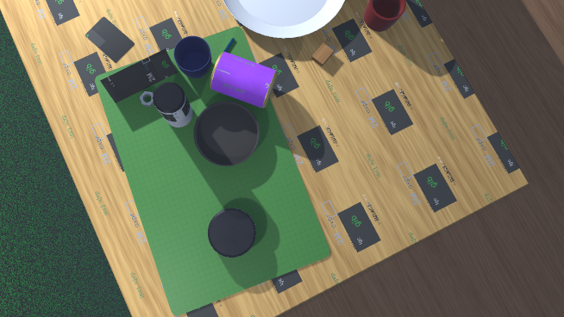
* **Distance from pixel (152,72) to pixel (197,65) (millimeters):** 87
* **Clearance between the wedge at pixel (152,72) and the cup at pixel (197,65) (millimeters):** 11
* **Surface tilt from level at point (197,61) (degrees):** 0
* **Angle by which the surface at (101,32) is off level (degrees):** 0
